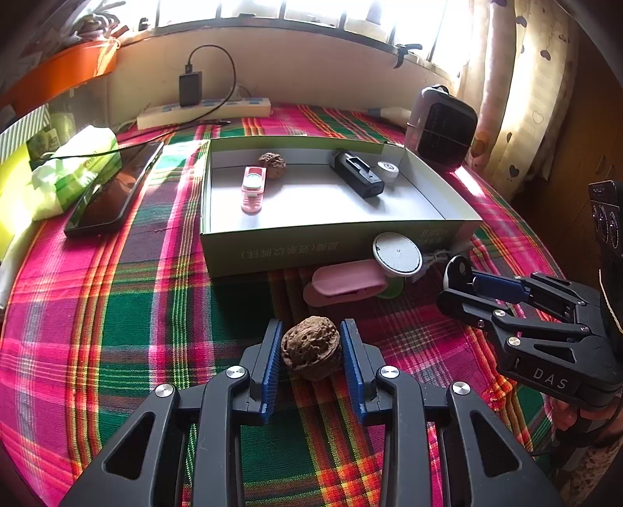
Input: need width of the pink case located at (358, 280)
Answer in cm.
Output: 2.2
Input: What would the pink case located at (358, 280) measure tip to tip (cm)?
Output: 4.7
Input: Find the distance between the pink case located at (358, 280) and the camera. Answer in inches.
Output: 5.1
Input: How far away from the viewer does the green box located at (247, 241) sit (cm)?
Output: 12.4
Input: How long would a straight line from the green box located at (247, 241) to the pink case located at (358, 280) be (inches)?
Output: 2.5
